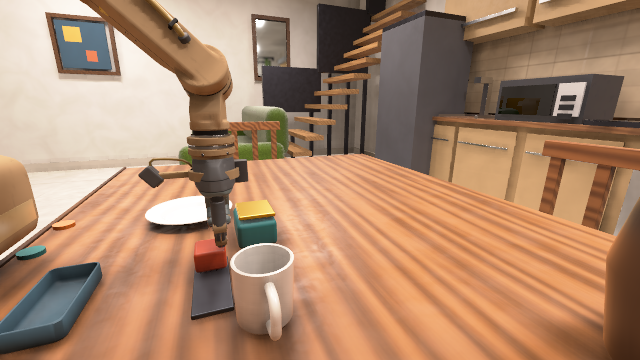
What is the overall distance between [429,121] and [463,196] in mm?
2483

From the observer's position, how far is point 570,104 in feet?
6.201

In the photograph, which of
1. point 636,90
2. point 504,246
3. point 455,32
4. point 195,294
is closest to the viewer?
point 195,294

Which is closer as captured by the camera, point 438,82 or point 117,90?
point 438,82

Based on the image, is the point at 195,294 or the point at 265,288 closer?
the point at 265,288

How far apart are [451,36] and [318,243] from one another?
3164 millimetres

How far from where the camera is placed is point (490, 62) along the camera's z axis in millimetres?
2978

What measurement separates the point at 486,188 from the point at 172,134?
468.6cm

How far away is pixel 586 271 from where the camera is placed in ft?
1.447

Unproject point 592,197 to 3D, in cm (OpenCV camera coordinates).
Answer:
(78.6, 5.1, 80.7)

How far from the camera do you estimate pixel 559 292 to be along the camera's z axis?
39.1cm

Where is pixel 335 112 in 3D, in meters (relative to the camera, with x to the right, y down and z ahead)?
(0.318, -1.386, 5.744)

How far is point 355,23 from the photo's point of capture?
4553mm

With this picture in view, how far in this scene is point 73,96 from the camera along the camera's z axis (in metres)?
4.179

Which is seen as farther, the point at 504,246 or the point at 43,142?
the point at 43,142

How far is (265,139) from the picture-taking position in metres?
2.791

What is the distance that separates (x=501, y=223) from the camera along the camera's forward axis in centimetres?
61.9

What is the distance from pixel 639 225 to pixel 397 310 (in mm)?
248

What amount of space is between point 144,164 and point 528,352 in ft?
17.852

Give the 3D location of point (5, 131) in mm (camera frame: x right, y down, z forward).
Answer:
(-4499, -694, 4002)

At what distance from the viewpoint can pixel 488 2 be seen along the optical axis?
2.662 metres

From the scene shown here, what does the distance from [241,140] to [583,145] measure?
382.3 centimetres

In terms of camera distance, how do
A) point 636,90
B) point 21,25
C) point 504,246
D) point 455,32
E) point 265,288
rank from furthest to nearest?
point 21,25 > point 455,32 > point 636,90 > point 504,246 > point 265,288
